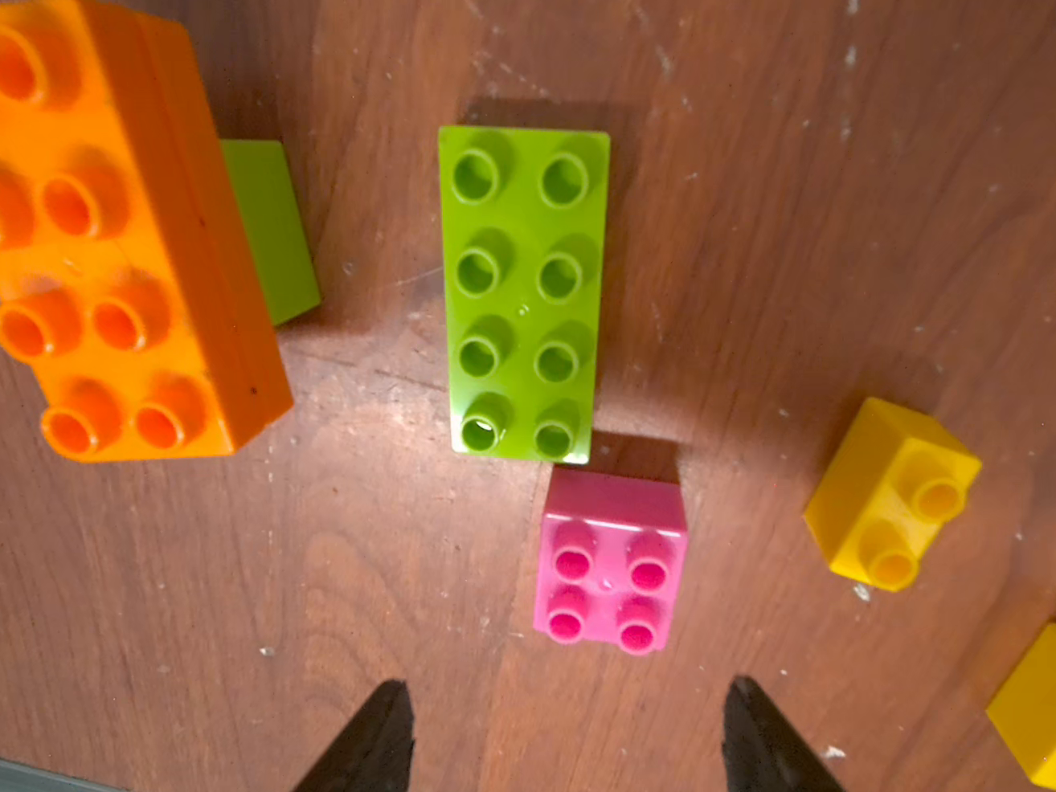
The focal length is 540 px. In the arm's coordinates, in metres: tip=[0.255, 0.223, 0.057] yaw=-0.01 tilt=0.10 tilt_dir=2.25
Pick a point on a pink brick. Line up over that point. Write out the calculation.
Pink brick: at (610, 562)
Spot straight below the gripper: (585, 605)
Error right in the image ≈ 0.005 m
Error up in the image ≈ 0.010 m
Image right, in the arm's axes = (cos(yaw), sin(yaw)) = (cos(-0.01), sin(-0.01)) = (1.000, -0.010)
Image up, in the arm's axes = (-sin(yaw), cos(yaw)) = (0.010, 1.000)
Move = error right × image right + error up × image up = 0.005 × (1.000, -0.010) + 0.010 × (0.010, 1.000) = (0.005, 0.010) m
New position = tip + move = (0.255, 0.223) + (0.005, 0.010) = (0.260, 0.233) m
Length of the move = √(0.005² + 0.010²) = 0.011 m
Lined up before moving (within 0.02 m)? 0.011 < 0.02, so yes
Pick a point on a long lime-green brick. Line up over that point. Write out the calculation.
Long lime-green brick: at (524, 292)
Spot straight below the gripper: (585, 605)
Error right in the image ≈ -0.014 m
Error up in the image ≈ 0.062 m
Image right, in the arm's axes = (cos(yaw), sin(yaw)) = (cos(-0.01), sin(-0.01)) = (1.000, -0.010)
Image up, in the arm's axes = (-sin(yaw), cos(yaw)) = (0.010, 1.000)
Move = error right × image right + error up × image up = -0.014 × (1.000, -0.010) + 0.062 × (0.010, 1.000) = (-0.013, 0.062) m
New position = tip + move = (0.255, 0.223) + (-0.013, 0.062) = (0.242, 0.285) m
Length of the move = √((-0.013)² + 0.062²) = 0.063 m
Lined up before moving (within 0.02 m)? 0.063 ≥ 0.02, so no
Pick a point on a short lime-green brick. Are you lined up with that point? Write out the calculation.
Short lime-green brick: at (268, 223)
Spot straight below the gripper: (585, 605)
Error right in the image ≈ -0.064 m
Error up in the image ≈ 0.073 m
Image right, in the arm's axes = (cos(yaw), sin(yaw)) = (cos(-0.01), sin(-0.01)) = (1.000, -0.010)
Image up, in the arm's axes = (-sin(yaw), cos(yaw)) = (0.010, 1.000)
Move = error right × image right + error up × image up = -0.064 × (1.000, -0.010) + 0.073 × (0.010, 1.000) = (-0.063, 0.074) m
New position = tip + move = (0.255, 0.223) + (-0.063, 0.074) = (0.192, 0.297) m
Length of the move = √((-0.063)² + 0.074²) = 0.097 m
Lined up (within 0.02 m)? 0.097 ≥ 0.02, so no
